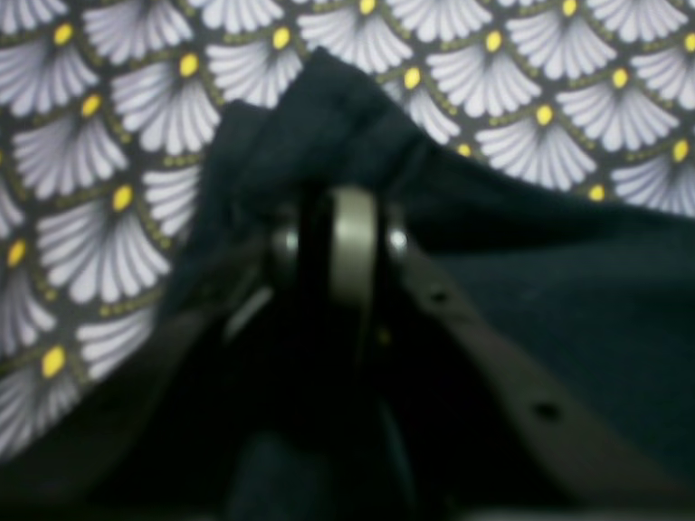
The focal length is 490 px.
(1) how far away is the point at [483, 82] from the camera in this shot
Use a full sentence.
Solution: Relative to the camera, the point at [483, 82] sits at a depth of 6.9 in.
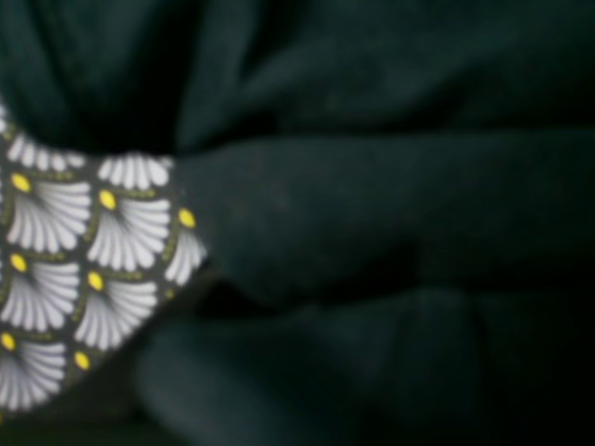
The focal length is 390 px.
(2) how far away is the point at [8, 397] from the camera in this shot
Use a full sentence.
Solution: Relative to the camera, the point at [8, 397] sits at a depth of 5.4 in.
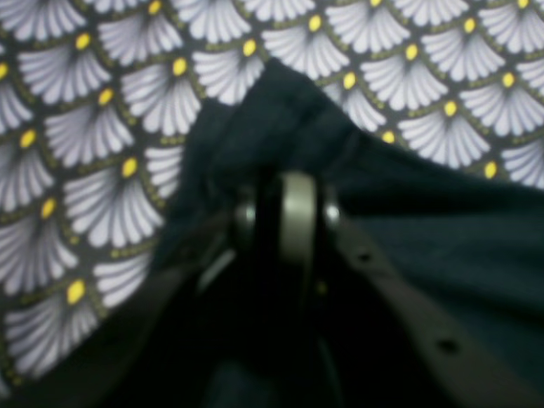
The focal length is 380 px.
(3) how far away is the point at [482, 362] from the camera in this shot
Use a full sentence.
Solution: Relative to the camera, the point at [482, 362] sits at a depth of 2.3 in.
